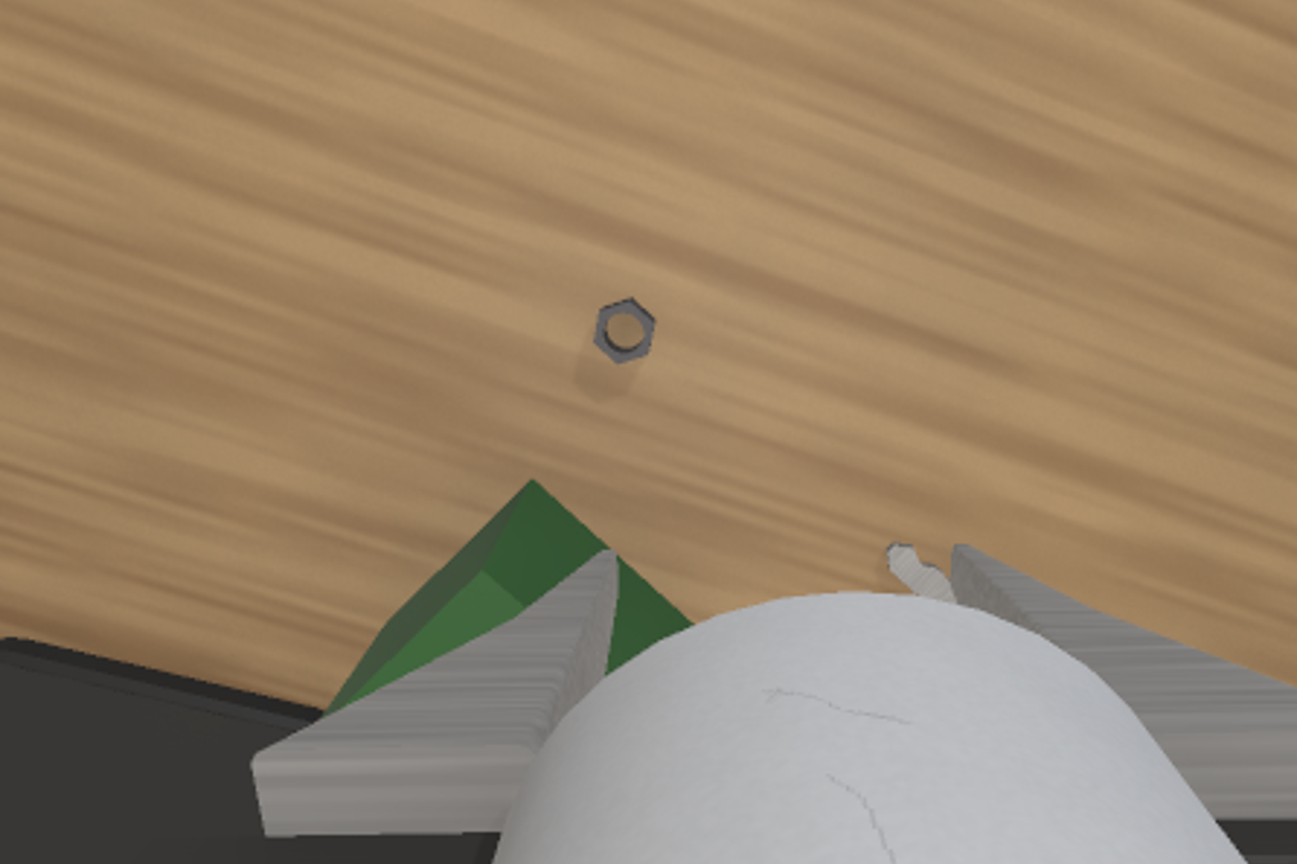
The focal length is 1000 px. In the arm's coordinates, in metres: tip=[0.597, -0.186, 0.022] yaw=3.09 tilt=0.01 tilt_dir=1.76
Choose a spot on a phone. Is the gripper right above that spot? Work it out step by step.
Phone: at (68, 845)
Going straight down, the gripper lands at: (774, 507)
Error right in the picture ~ -0.143 m
Error up in the picture ~ -0.067 m
Picture right, in the arm's axes = (cos(yaw), sin(yaw)) = (cos(3.09), sin(3.09)) = (-0.999, 0.052)
Picture up, in the arm's axes = (-sin(yaw), cos(yaw)) = (-0.052, -0.999)
Move = error right * picture right + error up * picture up = -0.143 * (-0.999, 0.052) + (-0.067) * (-0.052, -0.999) = (0.146, 0.059) m
Target = tip + move = (0.597, -0.186) + (0.146, 0.059) = (0.743, -0.127) m
Distance to move = sqrt(0.146**2 + 0.059**2) = 0.157 m
Lined up (within 0.02 m)? 0.157 >= 0.02, so no
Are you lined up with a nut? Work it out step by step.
Nut: at (620, 350)
Going straight down, the gripper lands at: (774, 507)
Error right in the picture ~ -0.028 m
Error up in the picture ~ 0.031 m
Picture right, in the arm's axes = (cos(yaw), sin(yaw)) = (cos(3.09), sin(3.09)) = (-0.999, 0.052)
Picture up, in the arm's axes = (-sin(yaw), cos(yaw)) = (-0.052, -0.999)
Move = error right * picture right + error up * picture up = -0.028 * (-0.999, 0.052) + 0.031 * (-0.052, -0.999) = (0.026, -0.032) m
Target = tip + move = (0.597, -0.186) + (0.026, -0.032) = (0.623, -0.218) m
Distance to move = sqrt(0.026**2 + (-0.032)**2) = 0.041 m
Lined up (within 0.02 m)? 0.041 >= 0.02, so no
